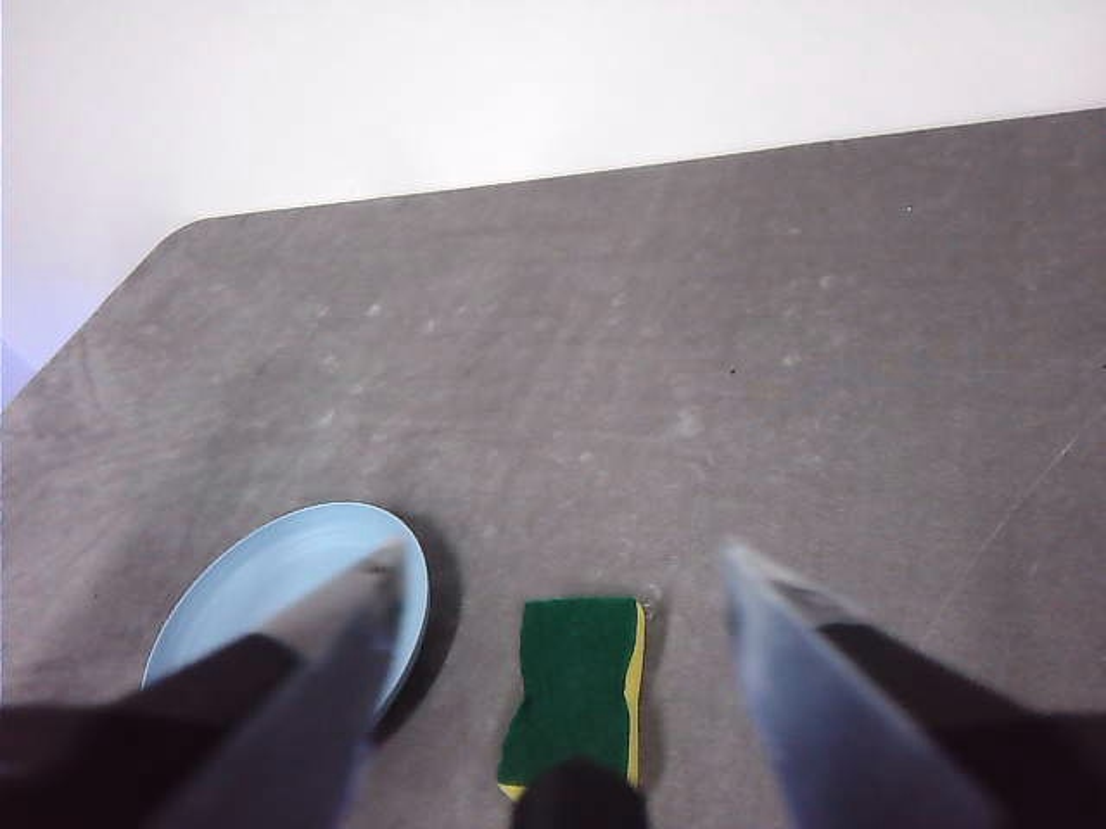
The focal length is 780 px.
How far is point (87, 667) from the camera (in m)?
0.56
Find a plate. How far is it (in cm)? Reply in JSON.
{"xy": [286, 579], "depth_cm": 55.1}
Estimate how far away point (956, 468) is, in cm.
45.3
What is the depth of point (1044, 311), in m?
0.51
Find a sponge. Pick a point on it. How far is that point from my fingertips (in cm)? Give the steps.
Where the fingertips would meet: at (566, 562), depth: about 13.4 cm
Sponge: at (574, 686), depth: about 40.6 cm
Ahead = object depth - fingertip depth = 40.6 - 13.4 = 27.2 cm
Right of the fingertips: about 0.4 cm
Down from the fingertips: about 11.7 cm
Straight-line distance = sqrt(ahead^2 + right^2 + down^2) = sqrt(27.2^2 + 0.4^2 + 11.7^2) = 29.6 cm
